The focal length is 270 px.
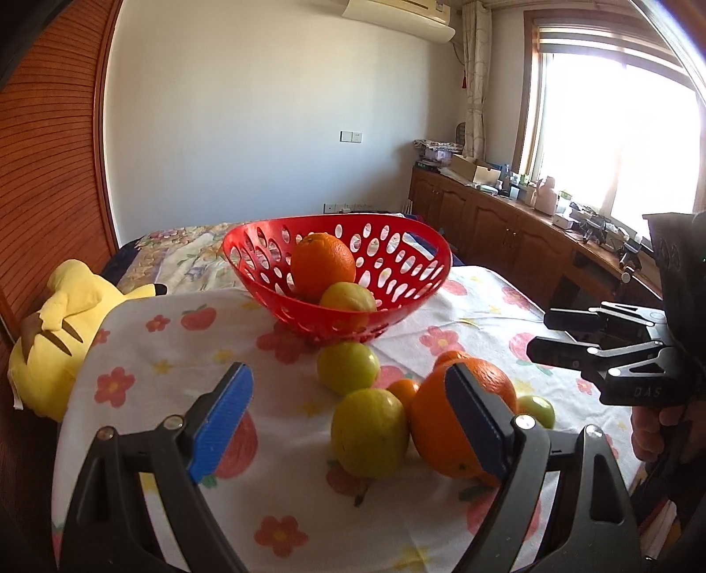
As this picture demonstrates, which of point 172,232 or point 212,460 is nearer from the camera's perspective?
point 212,460

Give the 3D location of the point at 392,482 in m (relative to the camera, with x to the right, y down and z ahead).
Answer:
(0.032, 0.145, 0.167)

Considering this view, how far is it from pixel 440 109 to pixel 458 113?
206 millimetres

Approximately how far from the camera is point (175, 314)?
0.300 meters

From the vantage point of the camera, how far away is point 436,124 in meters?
1.951

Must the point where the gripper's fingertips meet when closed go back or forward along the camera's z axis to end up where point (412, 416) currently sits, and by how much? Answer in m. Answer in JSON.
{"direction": "forward", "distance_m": 0.034}

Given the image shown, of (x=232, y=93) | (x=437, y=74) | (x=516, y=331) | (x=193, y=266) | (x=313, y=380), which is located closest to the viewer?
(x=313, y=380)

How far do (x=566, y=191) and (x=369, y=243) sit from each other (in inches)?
63.47

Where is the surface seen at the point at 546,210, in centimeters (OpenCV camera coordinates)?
(118.3, -49.2, 126.3)

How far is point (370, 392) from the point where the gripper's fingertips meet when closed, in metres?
0.061

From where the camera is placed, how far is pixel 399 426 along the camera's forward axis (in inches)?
6.26

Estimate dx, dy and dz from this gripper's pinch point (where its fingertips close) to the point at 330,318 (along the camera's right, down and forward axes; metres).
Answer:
(-0.015, -0.015, 0.073)

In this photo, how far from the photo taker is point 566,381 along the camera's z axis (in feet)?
0.832

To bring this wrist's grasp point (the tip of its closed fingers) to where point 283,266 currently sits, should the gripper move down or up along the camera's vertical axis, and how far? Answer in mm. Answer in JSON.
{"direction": "up", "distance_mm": 69}

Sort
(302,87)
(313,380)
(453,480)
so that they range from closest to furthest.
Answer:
(453,480), (313,380), (302,87)

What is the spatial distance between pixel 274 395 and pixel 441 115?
8.212 ft

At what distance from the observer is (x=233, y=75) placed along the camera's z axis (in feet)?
4.194

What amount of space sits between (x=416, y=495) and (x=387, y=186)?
2.307 metres

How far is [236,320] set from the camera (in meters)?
0.308

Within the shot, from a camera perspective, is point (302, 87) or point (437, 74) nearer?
point (302, 87)

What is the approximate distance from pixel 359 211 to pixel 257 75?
1.409m

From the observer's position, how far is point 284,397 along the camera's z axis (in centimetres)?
22.7

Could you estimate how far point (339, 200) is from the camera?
2.129m

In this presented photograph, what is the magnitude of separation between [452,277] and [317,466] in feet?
1.249

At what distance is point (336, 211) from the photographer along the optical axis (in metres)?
2.171

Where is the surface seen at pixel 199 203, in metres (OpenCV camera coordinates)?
(-1.140, -0.670, 1.744)

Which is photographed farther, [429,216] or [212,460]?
[429,216]
